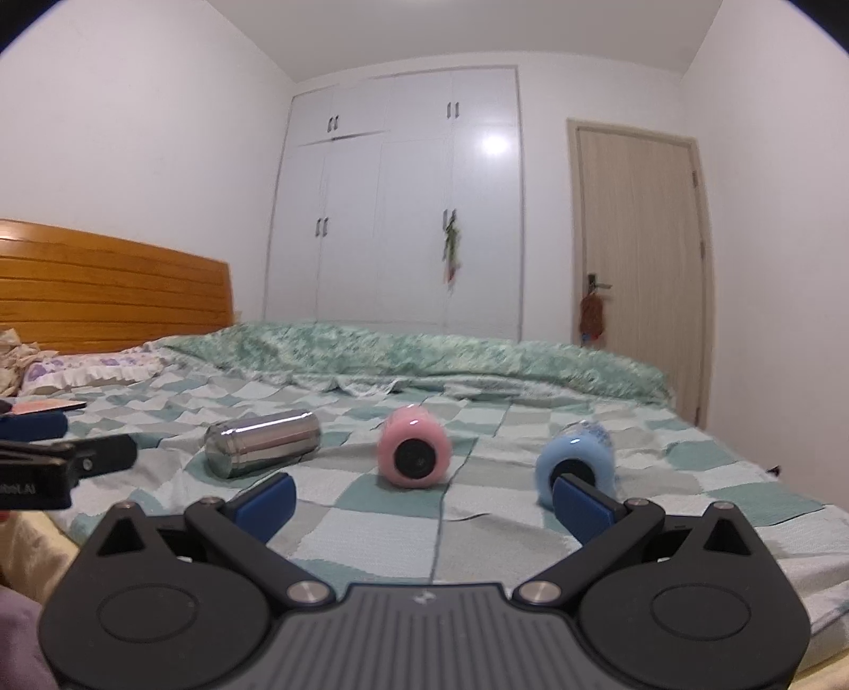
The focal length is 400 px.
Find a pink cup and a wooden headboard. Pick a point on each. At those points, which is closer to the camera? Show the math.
Pink cup: at (414, 446), depth ~ 41.6 cm
Wooden headboard: at (119, 293), depth ~ 132.6 cm
Depths: 41.6 < 132.6
Closer: pink cup
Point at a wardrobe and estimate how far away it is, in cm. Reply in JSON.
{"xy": [381, 159], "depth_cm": 234.3}
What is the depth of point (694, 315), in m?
1.991
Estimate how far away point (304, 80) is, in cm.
243.0
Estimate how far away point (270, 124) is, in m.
2.314
